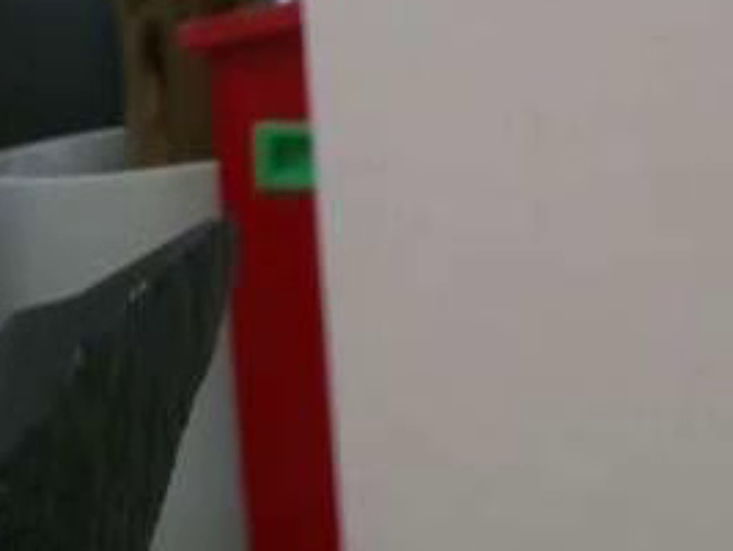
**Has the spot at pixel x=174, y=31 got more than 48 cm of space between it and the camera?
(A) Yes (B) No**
A

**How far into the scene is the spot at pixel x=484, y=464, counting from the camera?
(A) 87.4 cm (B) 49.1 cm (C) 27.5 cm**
B

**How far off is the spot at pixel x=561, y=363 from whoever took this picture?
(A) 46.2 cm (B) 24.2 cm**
A

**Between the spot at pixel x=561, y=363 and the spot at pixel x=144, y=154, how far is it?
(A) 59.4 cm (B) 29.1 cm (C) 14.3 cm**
A

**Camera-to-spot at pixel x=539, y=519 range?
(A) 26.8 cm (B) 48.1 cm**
B

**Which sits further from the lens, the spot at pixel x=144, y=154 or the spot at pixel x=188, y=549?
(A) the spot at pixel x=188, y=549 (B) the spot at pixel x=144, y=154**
B

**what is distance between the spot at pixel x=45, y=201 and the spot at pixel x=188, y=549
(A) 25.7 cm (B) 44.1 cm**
A

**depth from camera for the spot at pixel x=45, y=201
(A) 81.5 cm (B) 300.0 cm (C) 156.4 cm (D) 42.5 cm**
A

